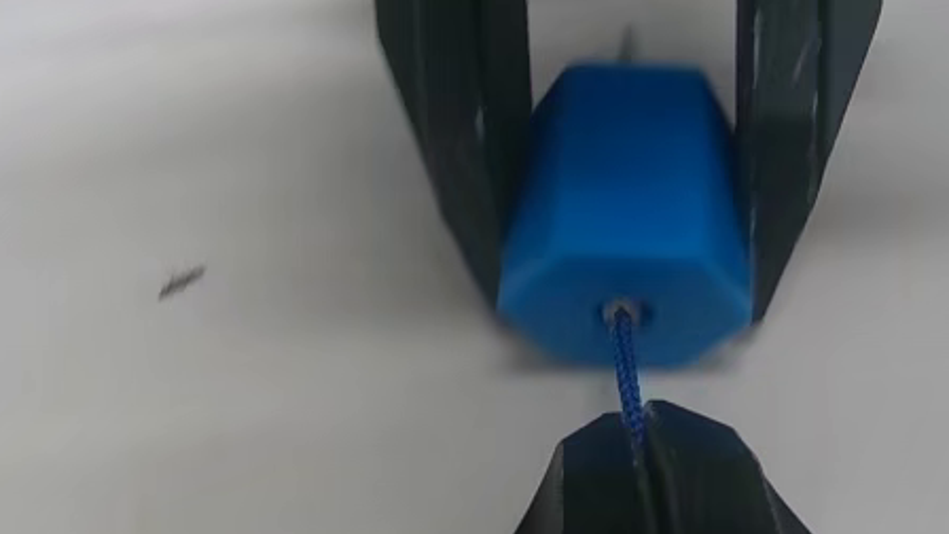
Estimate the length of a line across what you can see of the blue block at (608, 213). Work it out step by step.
Real span ≈ 2.6 cm
Edges: (518, 211), (736, 217)
Span in pixels = sqrt((736 - 518)^2 + (217 - 211)^2) = 218 px
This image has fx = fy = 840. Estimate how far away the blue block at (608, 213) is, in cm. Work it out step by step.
Depth = focal length * real span / span in pixels = 840 * 2.6 / 218 = 10.0 cm
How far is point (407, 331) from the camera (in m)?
0.123
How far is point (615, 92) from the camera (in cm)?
10.2
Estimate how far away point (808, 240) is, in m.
0.123
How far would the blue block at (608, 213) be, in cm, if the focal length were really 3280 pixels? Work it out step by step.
Depth = focal length * real span / span in pixels = 3280 * 2.6 / 218 = 39.1 cm
